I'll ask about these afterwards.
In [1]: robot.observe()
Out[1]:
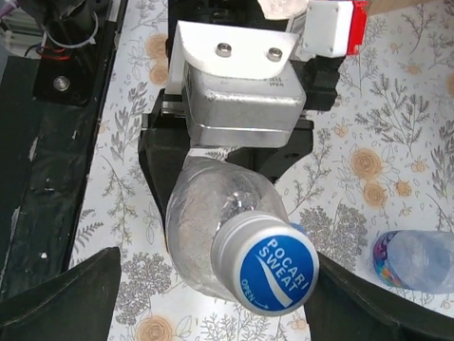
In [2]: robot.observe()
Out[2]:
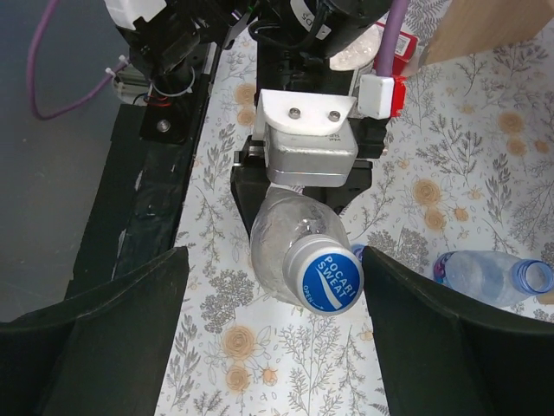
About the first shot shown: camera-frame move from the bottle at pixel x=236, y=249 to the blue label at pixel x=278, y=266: 1.3 cm right, 0.5 cm down and 0.1 cm back
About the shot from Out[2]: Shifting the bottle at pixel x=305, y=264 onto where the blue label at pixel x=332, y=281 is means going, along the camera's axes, 1.1 cm right, 0.7 cm down and 0.1 cm forward.
